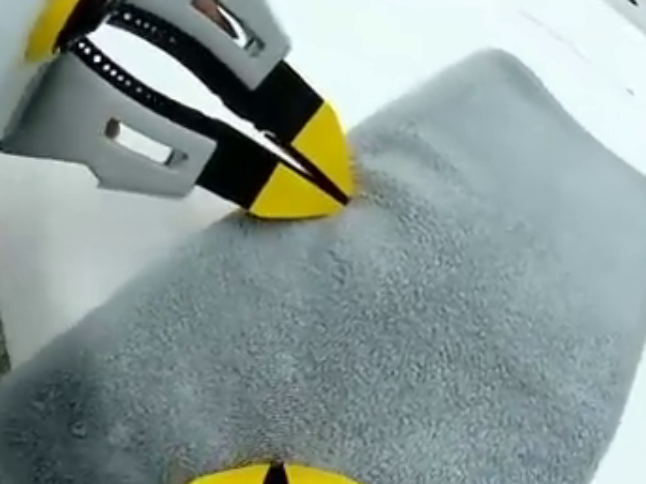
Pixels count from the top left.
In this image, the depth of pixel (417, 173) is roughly 171 millimeters.
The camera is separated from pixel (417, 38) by 285 millimeters.
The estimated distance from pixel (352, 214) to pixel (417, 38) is 210 millimeters.
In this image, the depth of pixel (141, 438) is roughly 108 millimeters.
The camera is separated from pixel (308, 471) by 95 millimeters.
